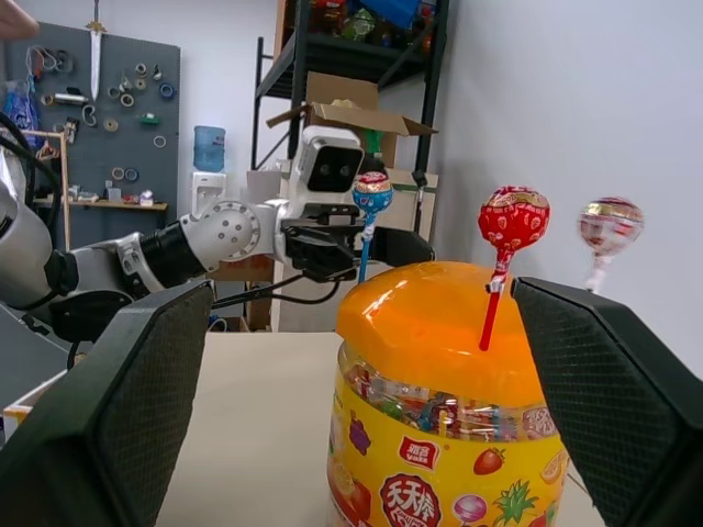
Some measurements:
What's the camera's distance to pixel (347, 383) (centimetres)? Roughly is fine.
25
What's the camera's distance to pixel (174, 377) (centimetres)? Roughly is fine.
8
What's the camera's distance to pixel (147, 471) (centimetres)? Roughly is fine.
7
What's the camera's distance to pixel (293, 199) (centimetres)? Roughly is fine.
36
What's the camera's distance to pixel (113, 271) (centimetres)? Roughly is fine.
37
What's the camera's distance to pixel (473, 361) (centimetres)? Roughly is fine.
20
